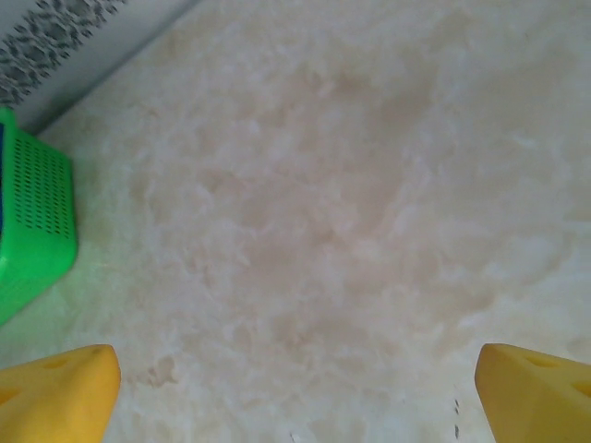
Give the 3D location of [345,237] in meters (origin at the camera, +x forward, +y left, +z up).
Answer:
(0.280, -0.039, -0.009)

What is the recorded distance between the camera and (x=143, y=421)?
357 millimetres

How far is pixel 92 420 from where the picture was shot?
0.270ft

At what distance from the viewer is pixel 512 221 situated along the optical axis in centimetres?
22.2

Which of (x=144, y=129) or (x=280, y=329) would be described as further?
(x=144, y=129)

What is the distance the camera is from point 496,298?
21.8 cm

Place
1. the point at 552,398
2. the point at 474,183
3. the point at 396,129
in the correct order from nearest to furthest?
1. the point at 552,398
2. the point at 474,183
3. the point at 396,129

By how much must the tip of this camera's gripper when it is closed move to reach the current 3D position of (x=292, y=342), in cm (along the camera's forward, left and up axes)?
(19.3, 0.3, -5.7)

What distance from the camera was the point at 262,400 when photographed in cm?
29.0

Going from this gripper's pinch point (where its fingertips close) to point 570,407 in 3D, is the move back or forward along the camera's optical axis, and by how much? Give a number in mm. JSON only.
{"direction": "back", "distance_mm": 29}

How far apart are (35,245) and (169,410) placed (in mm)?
256

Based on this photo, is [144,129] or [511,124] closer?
[511,124]

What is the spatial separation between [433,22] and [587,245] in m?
0.19

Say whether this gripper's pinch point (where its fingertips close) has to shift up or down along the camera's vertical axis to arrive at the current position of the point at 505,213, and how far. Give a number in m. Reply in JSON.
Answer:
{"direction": "up", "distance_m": 0.043}

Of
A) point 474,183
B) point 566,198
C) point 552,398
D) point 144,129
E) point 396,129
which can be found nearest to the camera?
point 552,398

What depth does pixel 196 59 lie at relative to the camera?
1.413 ft

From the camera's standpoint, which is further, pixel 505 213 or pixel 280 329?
pixel 280 329

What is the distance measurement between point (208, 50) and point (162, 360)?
1.137ft

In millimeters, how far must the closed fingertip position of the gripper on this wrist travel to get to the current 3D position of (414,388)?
173

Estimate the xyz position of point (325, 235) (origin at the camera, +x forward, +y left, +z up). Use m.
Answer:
(0.290, -0.024, -0.008)

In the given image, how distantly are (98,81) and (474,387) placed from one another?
0.66 m

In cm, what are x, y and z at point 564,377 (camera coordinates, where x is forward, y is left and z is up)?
(7.1, -5.4, -3.0)

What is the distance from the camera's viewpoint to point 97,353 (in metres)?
0.08

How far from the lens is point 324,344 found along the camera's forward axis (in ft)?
0.89

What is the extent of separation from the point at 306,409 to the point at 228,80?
32.8 centimetres

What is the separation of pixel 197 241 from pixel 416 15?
11.02 inches

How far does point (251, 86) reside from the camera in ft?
1.22
